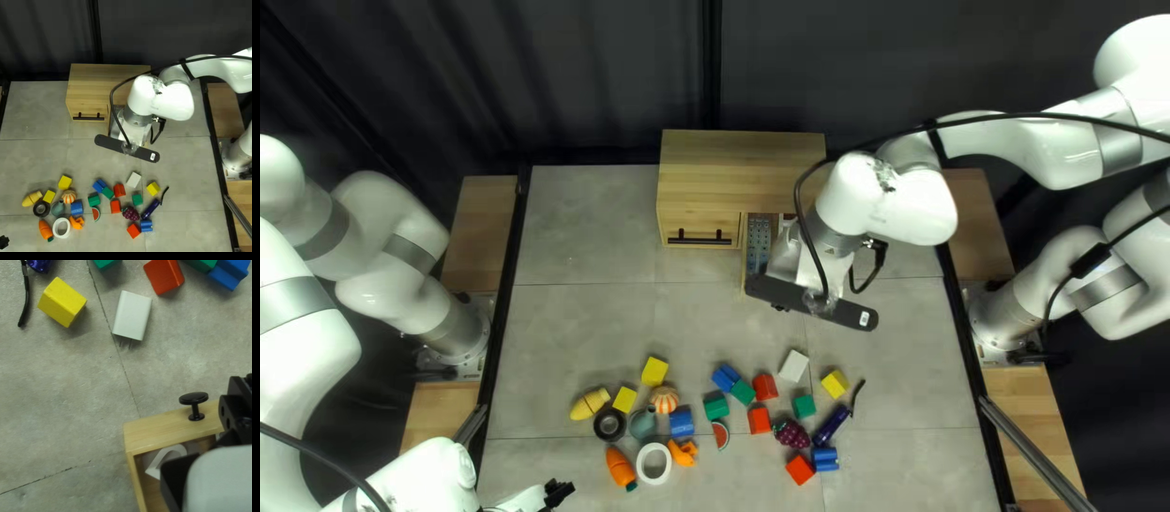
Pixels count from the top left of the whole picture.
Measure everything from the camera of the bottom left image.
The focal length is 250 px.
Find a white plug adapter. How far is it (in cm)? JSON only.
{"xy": [132, 316], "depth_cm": 30.5}
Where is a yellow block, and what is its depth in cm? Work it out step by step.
Pixel: (63, 302)
Edges: (50, 317), (72, 288)
Apparent span = sqrt((72 - 50)**2 + (317 - 288)**2) = 36 px
Physical span ~ 4.1 cm
Depth = focal length * physical span / apparent span = 250 * 4.1 / 36 = 28.5 cm
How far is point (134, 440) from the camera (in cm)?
24.2
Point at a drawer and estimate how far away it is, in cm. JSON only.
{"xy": [168, 428], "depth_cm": 25.4}
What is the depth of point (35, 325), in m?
0.312
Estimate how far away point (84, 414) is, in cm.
35.8
